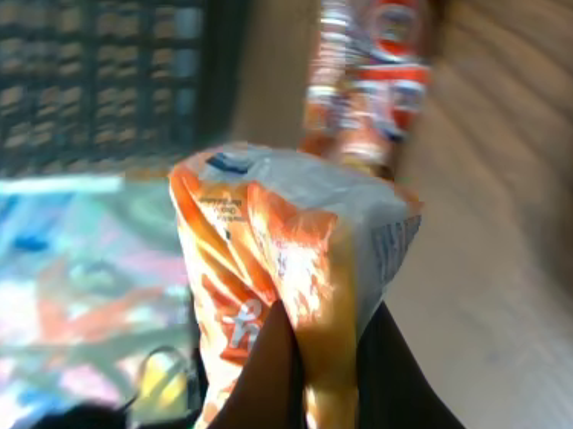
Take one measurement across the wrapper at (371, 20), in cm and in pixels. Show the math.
Actual size ≈ 3.9 cm
Endpoints: (321, 12), (431, 30)
Size in the image = √((431 − 321)² + (30 − 12)²) = 111 px
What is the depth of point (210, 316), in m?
0.11
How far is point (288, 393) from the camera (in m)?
0.06
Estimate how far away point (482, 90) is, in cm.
15.6
